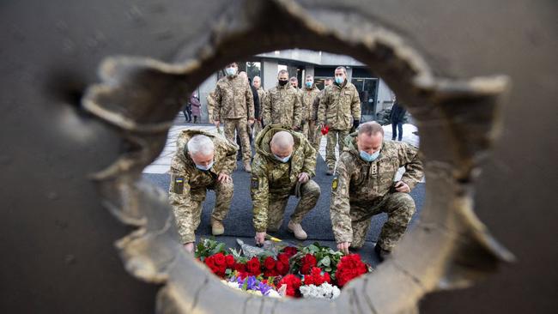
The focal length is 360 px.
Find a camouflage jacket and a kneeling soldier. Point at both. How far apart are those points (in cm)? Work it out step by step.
Camouflage jacket: pixel (368, 180), depth ≈ 275.0 cm
Kneeling soldier: pixel (373, 189), depth ≈ 275.5 cm
Difference across the image ≈ 7.5 cm
Depth difference = 275.5 - 275.0 = 0.5 cm
Total distance = sqrt(difference across the image^2 + depth difference^2) = sqrt(7.5^2 + 0.5^2) = 7.5 cm
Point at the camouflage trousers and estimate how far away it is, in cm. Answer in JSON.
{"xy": [393, 222], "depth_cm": 272.2}
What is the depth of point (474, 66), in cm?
103.9
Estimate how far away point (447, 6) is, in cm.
101.9
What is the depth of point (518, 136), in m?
1.083
